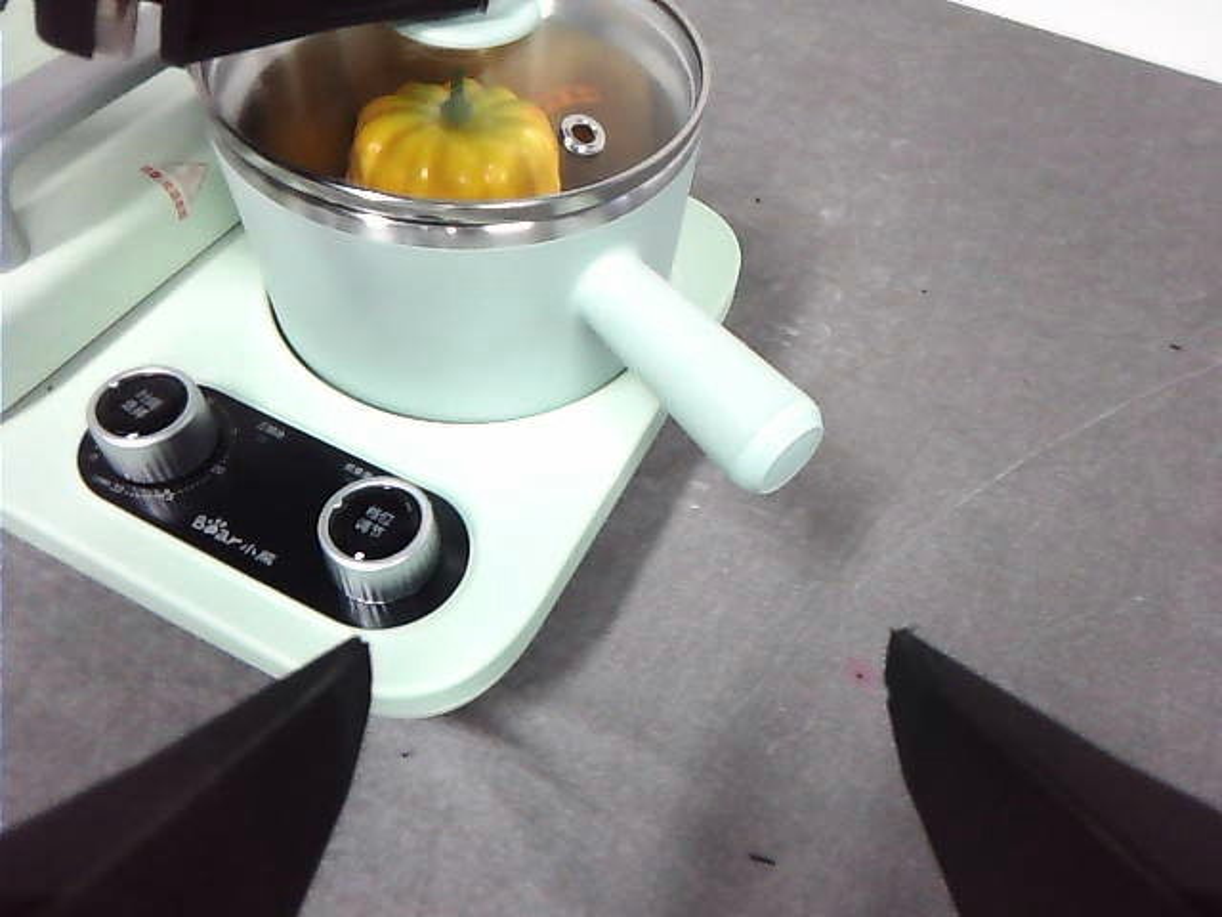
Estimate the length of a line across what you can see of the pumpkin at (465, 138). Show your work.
Actual size ≈ 7.3 cm
Edges: (354, 138), (556, 138)
Size in pixels = 556 - 354 = 202 px
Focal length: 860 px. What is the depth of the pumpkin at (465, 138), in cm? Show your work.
Distance = focal length · actual size / size in pixels = 860 · 7.3 / 202 = 31.1 cm
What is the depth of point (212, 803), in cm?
8.4
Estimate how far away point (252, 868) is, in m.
0.092
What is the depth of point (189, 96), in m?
0.327
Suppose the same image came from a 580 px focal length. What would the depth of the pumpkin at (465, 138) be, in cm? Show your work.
Distance = focal length · actual size / size in pixels = 580 · 7.3 / 202 = 21.0 cm
